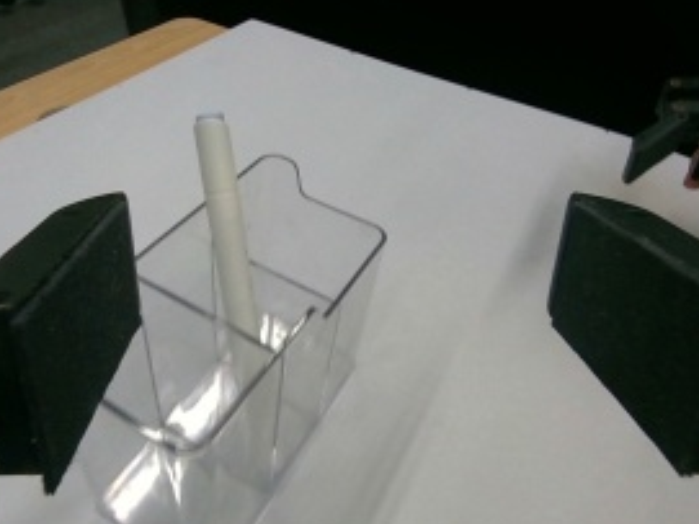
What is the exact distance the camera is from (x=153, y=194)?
0.372 m

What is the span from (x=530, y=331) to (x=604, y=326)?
9.43 inches

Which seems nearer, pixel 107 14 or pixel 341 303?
pixel 341 303

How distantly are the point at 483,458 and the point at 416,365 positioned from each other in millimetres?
56

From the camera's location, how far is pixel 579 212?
9.7 centimetres

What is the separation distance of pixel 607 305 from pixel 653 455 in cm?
22.5

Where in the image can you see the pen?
(225, 233)

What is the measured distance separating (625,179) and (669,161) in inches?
8.25

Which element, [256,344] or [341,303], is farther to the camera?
[341,303]

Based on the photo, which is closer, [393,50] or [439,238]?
[439,238]

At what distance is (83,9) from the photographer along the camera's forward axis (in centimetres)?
221.4

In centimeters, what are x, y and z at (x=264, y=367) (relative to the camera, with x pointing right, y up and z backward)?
(-2.4, -3.0, -15.9)

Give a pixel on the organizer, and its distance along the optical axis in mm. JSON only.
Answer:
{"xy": [248, 354], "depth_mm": 171}

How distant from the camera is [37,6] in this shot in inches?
86.60

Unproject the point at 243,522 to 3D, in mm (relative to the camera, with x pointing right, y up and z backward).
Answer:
(-41, -99, -212)

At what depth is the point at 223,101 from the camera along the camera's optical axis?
1.536ft

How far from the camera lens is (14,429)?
0.228 ft

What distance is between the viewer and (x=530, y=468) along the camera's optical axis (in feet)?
0.863

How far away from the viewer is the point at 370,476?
0.250 m
